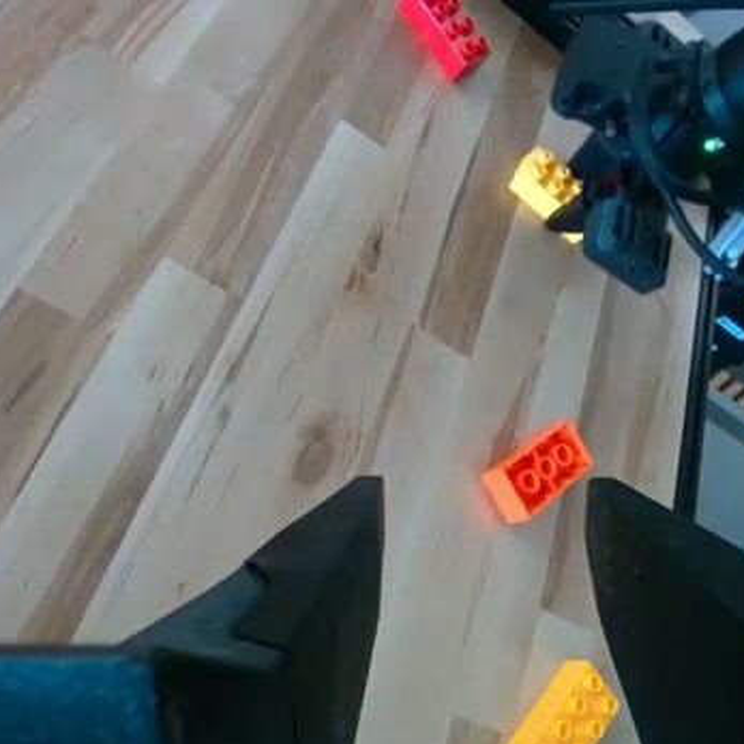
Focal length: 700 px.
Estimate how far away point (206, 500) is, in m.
0.316
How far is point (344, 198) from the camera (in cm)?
40.3
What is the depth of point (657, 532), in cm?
8.4
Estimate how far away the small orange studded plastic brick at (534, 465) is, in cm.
39.0
